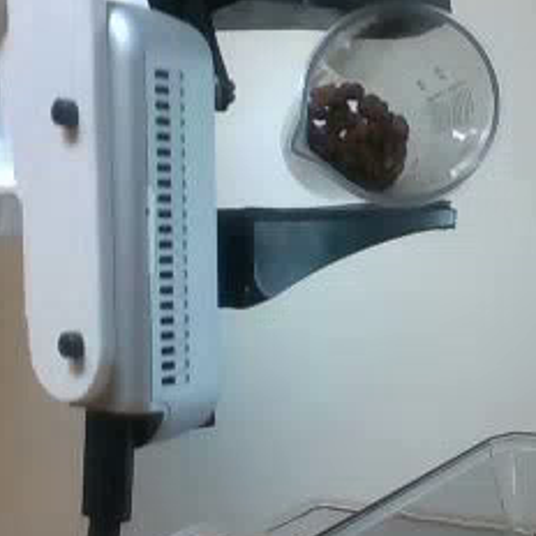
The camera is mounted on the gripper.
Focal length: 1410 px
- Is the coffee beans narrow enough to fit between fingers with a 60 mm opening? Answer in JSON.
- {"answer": true}
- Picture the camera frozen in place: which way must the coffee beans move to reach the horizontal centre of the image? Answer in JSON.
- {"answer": "left"}
